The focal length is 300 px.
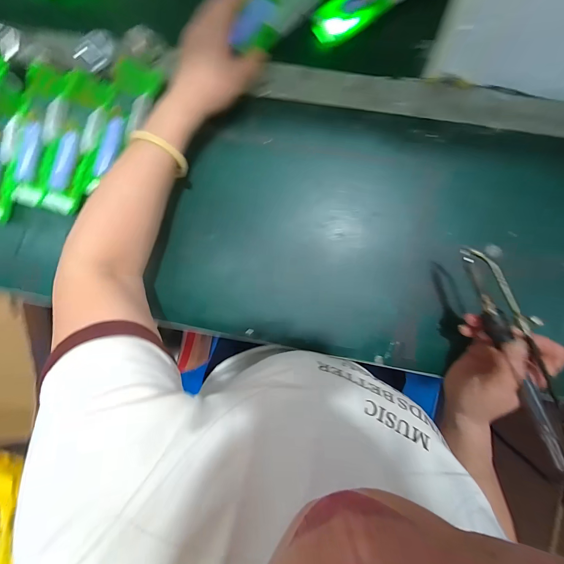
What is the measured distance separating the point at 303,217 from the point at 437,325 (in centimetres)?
21.2

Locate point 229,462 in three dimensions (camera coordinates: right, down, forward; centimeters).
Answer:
(-3.0, 10.2, 17.0)

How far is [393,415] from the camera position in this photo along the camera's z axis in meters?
0.264

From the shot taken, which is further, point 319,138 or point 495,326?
point 319,138

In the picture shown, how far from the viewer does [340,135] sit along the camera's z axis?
1.249ft

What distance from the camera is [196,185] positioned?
1.246 feet

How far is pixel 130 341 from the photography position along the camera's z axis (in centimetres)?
22.1

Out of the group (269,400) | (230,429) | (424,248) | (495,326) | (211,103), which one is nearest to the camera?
(230,429)

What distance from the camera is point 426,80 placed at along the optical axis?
36.5 cm

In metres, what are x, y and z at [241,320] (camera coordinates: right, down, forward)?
(-0.052, 0.049, 0.383)

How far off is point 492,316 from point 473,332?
0.094ft

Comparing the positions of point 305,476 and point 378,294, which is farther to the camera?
point 378,294

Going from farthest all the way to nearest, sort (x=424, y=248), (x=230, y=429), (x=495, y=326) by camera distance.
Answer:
(x=424, y=248) → (x=495, y=326) → (x=230, y=429)

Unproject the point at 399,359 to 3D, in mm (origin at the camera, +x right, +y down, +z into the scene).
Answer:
(142, 94, 366)

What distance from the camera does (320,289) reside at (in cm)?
37.8

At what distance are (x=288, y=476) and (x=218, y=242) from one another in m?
0.279

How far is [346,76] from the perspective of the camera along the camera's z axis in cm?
37.7

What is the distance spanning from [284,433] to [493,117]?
41.5 cm

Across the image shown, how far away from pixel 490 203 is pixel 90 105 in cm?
49.4

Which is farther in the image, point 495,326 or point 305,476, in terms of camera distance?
point 495,326

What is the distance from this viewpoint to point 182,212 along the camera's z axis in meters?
0.382

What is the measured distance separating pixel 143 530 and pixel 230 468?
0.157 feet

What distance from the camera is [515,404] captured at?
0.290 m
